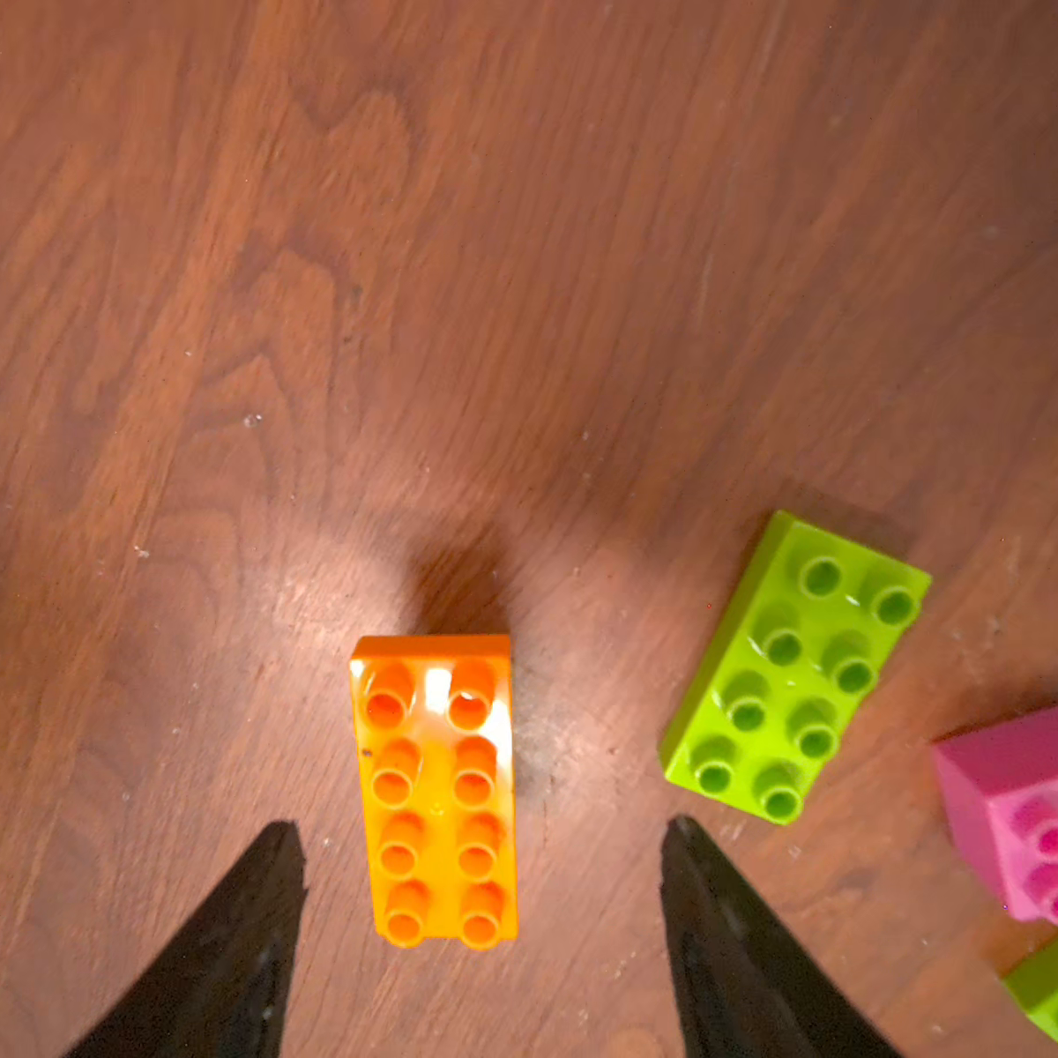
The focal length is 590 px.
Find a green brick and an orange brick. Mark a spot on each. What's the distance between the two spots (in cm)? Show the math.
Green brick: at (795, 669), depth ≈ 13.0 cm
Orange brick: at (436, 788), depth ≈ 12.0 cm
Gap in the image plane ≈ 8.0 cm
Depth gap = 13.0 - 12.0 = 1.0 cm
Total distance = √(gap in the image plane² + depth gap²) = √(8.0² + 1.0²) = 8.1 cm
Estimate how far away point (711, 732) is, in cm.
13.4
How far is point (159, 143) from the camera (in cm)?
12.0
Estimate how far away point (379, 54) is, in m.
0.114
